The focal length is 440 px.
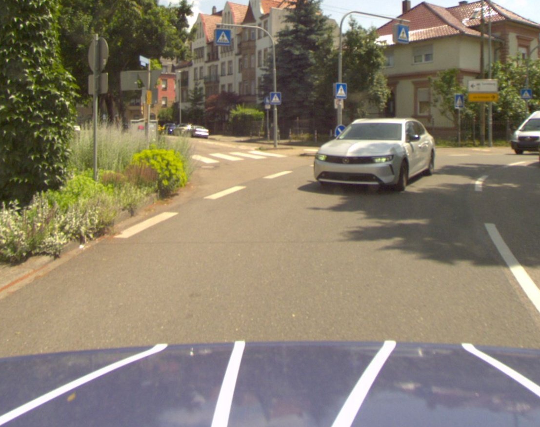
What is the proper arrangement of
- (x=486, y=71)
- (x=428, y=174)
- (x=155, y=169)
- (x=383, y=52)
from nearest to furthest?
(x=155, y=169) → (x=428, y=174) → (x=486, y=71) → (x=383, y=52)

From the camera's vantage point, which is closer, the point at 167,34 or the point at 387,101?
the point at 167,34

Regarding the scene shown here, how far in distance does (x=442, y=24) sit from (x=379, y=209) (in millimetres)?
28841

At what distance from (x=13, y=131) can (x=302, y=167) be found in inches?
386

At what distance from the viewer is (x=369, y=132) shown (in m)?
11.3

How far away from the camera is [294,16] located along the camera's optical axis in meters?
35.2

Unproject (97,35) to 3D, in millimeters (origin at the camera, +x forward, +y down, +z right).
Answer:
(23122, -9927, -9796)

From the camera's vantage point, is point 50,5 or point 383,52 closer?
point 50,5

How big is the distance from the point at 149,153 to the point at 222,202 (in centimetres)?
205

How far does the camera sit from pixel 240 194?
954 cm

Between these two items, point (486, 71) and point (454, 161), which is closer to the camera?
point (454, 161)

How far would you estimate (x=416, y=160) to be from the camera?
993cm

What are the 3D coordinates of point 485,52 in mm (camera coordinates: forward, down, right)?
(30922, -11360, 15286)

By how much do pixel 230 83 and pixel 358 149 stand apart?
54310 millimetres

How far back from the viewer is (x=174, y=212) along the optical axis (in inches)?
313

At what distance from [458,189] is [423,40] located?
2522cm

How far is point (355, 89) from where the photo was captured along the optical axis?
95.3 feet

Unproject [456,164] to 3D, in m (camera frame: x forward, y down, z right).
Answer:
(15.02, -1.67, 6.09)

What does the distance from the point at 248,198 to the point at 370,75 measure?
2318cm

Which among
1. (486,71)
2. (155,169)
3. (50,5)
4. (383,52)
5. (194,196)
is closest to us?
(50,5)

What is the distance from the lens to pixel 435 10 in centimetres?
3306

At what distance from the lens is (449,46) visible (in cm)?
2966

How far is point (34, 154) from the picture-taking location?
546 centimetres
